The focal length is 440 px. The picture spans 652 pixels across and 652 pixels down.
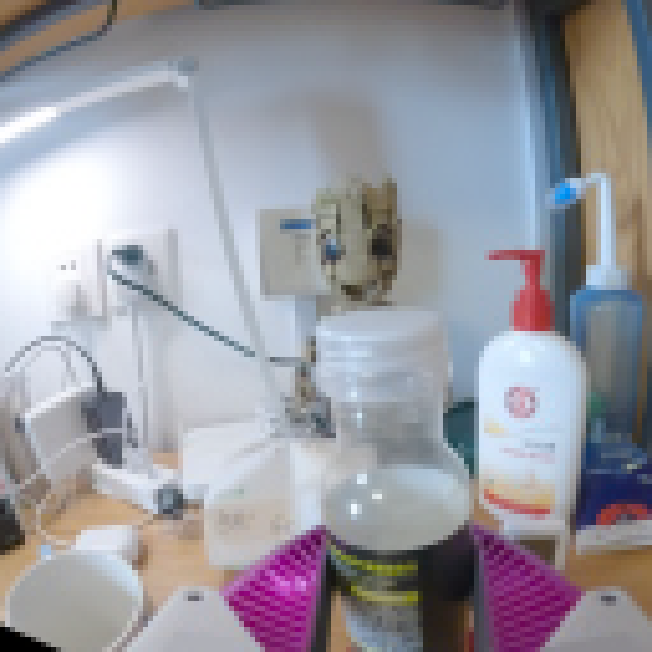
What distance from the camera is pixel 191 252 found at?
0.47m

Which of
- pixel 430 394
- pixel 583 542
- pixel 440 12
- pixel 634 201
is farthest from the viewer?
pixel 440 12

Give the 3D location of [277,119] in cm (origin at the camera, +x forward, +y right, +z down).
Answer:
(45.7, -6.1, -22.8)

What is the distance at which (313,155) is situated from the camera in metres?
0.47

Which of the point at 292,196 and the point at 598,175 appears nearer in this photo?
the point at 598,175

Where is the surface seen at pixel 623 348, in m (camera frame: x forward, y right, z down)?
(0.308, 0.244, 0.017)

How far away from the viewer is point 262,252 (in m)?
0.43

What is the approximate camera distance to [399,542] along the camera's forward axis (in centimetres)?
10.0

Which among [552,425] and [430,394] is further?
[552,425]

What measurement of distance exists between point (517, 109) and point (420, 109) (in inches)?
5.03

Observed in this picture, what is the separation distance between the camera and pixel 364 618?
4.69 inches

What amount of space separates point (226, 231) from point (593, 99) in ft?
1.37

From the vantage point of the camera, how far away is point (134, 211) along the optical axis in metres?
0.46

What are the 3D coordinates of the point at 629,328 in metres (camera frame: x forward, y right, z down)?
(0.305, 0.247, -0.001)

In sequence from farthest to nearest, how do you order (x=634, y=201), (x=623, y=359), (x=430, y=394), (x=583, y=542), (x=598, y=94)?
(x=598, y=94) → (x=634, y=201) → (x=623, y=359) → (x=583, y=542) → (x=430, y=394)

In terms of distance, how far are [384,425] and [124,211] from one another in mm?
462

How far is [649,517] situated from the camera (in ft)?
0.73

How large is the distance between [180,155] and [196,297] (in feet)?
0.53

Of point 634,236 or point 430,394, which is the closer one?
point 430,394

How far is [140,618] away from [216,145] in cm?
44.9

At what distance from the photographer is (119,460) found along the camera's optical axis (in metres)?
0.39

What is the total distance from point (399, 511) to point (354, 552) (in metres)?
0.02

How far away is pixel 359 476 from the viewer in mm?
108
